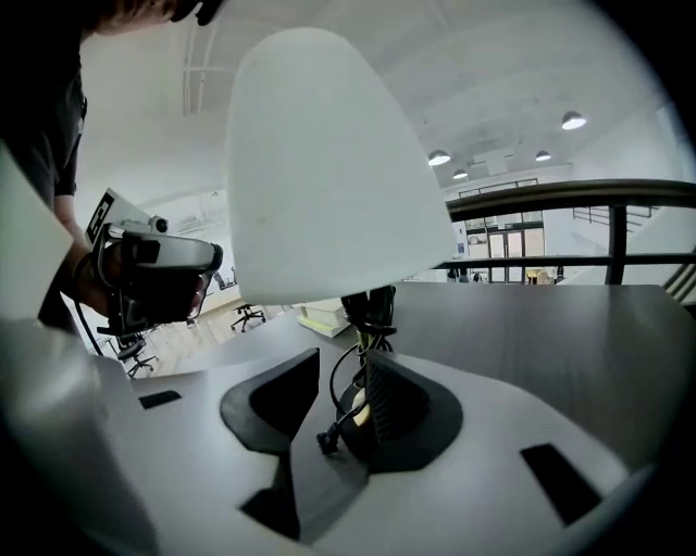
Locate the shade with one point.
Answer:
(325, 163)

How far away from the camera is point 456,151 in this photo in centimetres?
400.0

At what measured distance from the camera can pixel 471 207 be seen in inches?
18.07

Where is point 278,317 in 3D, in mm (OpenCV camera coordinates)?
(-270, 176, 621)

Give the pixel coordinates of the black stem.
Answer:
(373, 310)

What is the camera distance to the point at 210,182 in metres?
1.723

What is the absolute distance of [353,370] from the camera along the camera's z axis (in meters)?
0.279

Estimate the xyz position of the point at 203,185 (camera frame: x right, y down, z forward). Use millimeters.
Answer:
(-1955, -1220, 1671)

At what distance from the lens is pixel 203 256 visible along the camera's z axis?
115mm

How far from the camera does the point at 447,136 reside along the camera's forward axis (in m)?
3.396

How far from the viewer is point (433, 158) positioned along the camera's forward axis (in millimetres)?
2910

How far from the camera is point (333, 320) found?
0.407 metres
